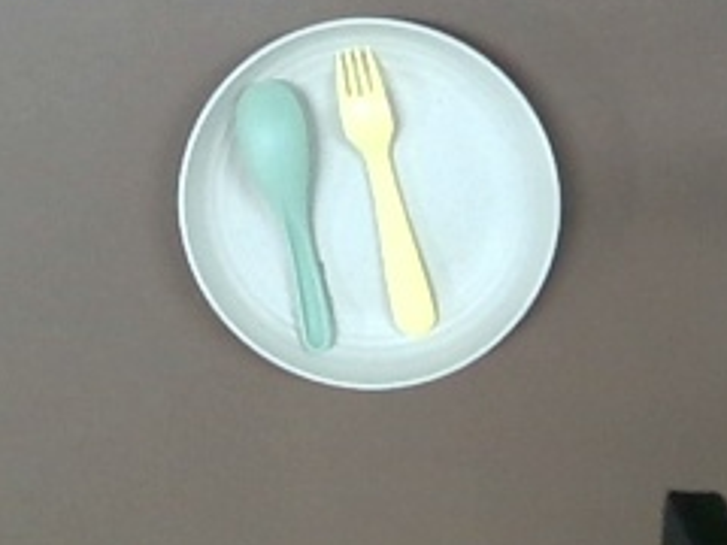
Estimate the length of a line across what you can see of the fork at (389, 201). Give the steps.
True size ≈ 16.0 cm
Opposite edges: (349, 49), (424, 333)
Size in the image = √((424 − 349)² + (333 − 49)²) = 294 px
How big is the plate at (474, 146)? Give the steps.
True size ≈ 20.1 cm
Opposite edges: (180, 204), (558, 204)
Size in the image = 558 − 180 = 378 px
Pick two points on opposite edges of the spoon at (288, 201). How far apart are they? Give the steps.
True size ≈ 15.1 cm
Opposite edges: (259, 83), (326, 350)
Size in the image = √((326 − 259)² + (350 − 83)²) = 275 px
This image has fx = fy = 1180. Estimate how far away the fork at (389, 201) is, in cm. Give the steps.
Distance from the camera = focal length × true size ÷ size in the image = 1180 × 16.0 ÷ 294 = 64.2 cm
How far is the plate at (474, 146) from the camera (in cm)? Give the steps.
Distance from the camera = focal length × true size ÷ size in the image = 1180 × 20.1 ÷ 378 = 62.7 cm
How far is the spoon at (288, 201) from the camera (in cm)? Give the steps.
Distance from the camera = focal length × true size ÷ size in the image = 1180 × 15.1 ÷ 275 = 64.8 cm
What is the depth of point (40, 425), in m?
0.67
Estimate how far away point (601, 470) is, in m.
0.66
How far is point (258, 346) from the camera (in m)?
0.64
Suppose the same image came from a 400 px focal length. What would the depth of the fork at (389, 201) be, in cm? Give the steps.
Distance from the camera = focal length × true size ÷ size in the image = 400 × 16.0 ÷ 294 = 21.8 cm
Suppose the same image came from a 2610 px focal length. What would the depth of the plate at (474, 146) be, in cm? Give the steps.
Distance from the camera = focal length × true size ÷ size in the image = 2610 × 20.1 ÷ 378 = 138.8 cm
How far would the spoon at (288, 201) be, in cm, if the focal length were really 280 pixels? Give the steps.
Distance from the camera = focal length × true size ÷ size in the image = 280 × 15.1 ÷ 275 = 15.4 cm
